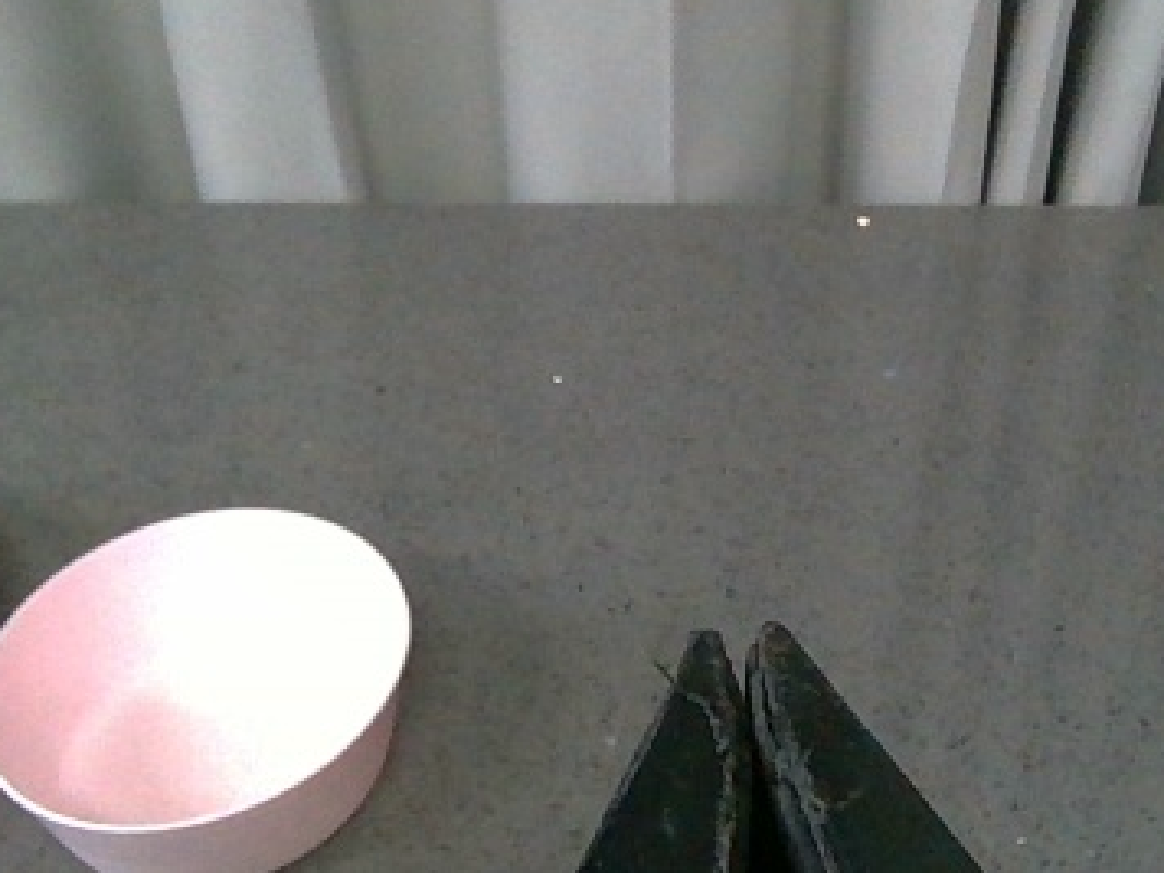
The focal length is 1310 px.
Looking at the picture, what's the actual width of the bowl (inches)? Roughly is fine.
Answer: I'd say 5 in.
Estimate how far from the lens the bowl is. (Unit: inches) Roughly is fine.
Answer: I'd estimate 16 in.
